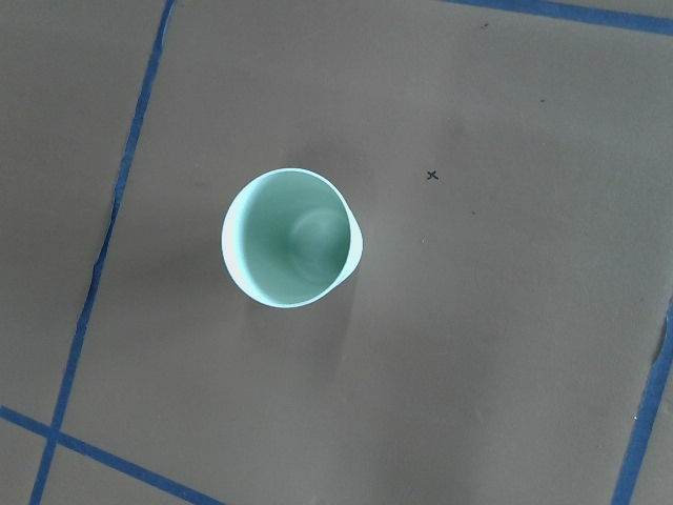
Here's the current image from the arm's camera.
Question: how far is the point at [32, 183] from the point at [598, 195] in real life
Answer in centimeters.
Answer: Straight line: 43.3 centimetres.

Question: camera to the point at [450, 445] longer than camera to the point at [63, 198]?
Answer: no

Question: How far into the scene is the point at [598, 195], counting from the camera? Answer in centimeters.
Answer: It's roughly 30.6 centimetres from the lens.

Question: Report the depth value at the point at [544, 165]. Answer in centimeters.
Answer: Maybe 31.4 centimetres.

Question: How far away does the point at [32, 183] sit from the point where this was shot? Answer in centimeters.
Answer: I'd say 40.6 centimetres.

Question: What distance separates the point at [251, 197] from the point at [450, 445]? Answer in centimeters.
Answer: Estimated: 20.6 centimetres.

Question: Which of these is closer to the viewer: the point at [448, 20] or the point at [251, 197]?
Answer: The nearer one is the point at [251, 197].

